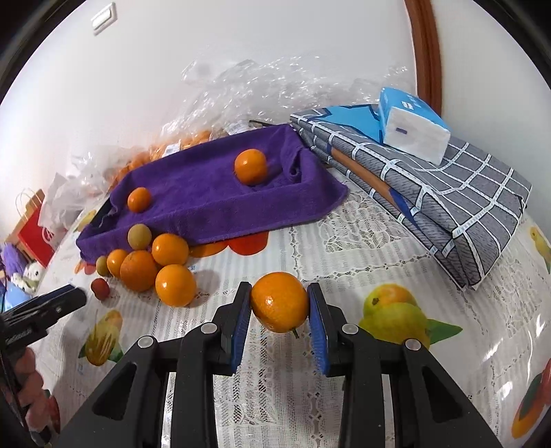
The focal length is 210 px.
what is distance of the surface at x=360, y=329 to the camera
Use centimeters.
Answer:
7 centimeters
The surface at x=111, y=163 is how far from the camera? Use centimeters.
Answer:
35 centimeters
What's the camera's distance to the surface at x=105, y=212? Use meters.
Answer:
0.26 meters
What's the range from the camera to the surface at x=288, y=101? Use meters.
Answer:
0.39 meters
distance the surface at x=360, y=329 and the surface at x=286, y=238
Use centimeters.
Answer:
12 centimeters
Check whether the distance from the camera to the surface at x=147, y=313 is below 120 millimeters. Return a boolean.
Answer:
False
